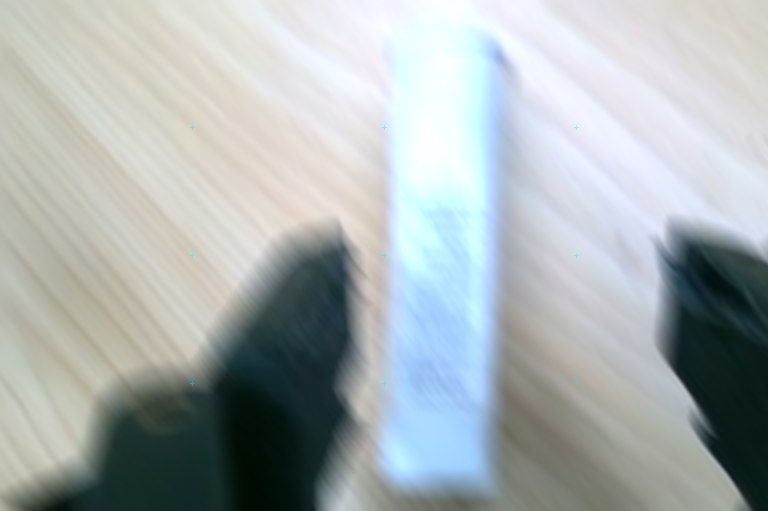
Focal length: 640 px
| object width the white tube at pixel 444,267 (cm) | 2 |
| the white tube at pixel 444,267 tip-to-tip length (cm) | 9 |
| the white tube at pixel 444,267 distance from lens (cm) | 12 |
